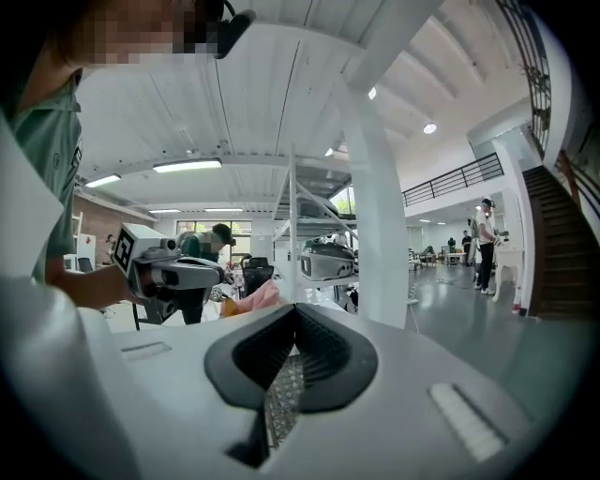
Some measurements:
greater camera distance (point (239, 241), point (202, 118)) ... Point (239, 241).
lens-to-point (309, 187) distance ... 1.41m.
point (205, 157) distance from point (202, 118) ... 0.89m.
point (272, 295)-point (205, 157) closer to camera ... Point (272, 295).
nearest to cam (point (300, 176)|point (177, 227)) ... Point (300, 176).
